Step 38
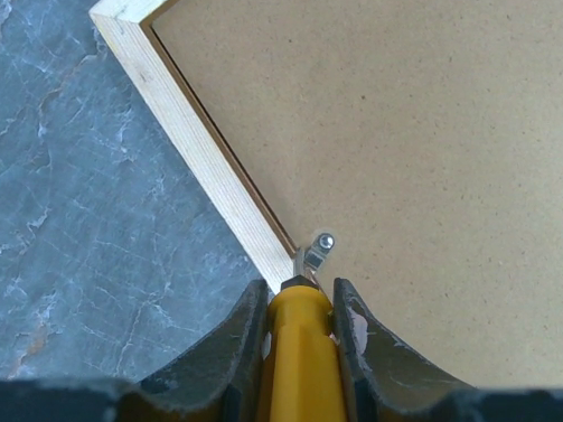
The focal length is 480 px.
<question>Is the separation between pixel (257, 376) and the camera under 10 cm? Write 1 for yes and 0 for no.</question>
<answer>1</answer>
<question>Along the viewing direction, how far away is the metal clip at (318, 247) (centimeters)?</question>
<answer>20.4</answer>
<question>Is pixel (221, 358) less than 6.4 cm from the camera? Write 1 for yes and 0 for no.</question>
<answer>0</answer>
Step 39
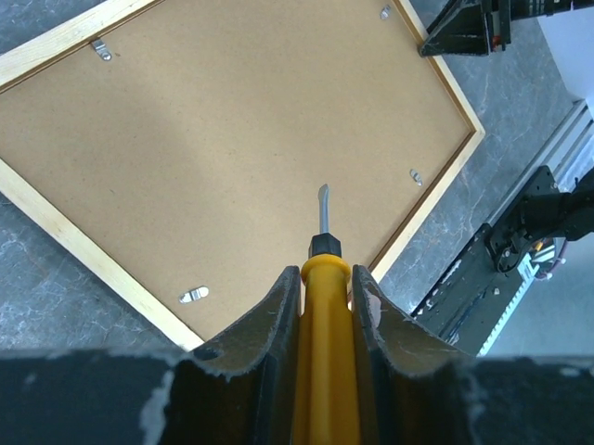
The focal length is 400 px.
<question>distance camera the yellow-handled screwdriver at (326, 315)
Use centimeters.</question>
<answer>9.6</answer>
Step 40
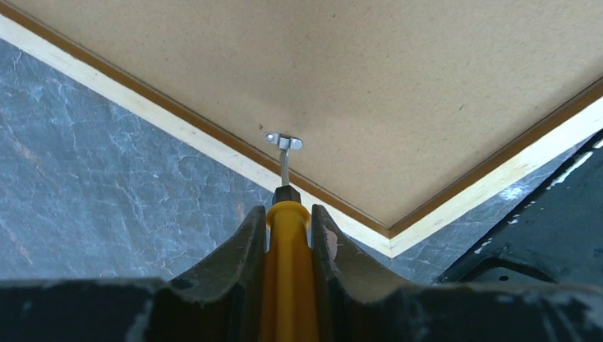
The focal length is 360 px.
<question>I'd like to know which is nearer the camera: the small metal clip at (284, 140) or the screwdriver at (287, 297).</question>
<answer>screwdriver</answer>
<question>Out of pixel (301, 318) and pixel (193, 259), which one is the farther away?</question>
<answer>pixel (193, 259)</answer>
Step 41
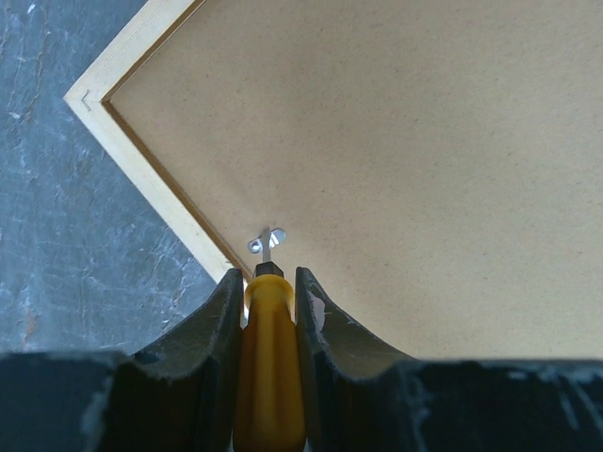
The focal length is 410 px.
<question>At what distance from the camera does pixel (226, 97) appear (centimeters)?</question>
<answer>19.6</answer>
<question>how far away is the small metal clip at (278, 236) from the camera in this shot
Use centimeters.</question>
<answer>21.6</answer>
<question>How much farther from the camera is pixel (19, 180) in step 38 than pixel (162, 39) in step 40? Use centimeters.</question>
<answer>5.6</answer>
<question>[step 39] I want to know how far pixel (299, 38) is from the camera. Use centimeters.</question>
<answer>39.7</answer>
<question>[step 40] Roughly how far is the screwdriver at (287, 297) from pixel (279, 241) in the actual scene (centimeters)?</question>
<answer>2.3</answer>
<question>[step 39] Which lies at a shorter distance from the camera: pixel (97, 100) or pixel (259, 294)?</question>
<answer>pixel (97, 100)</answer>
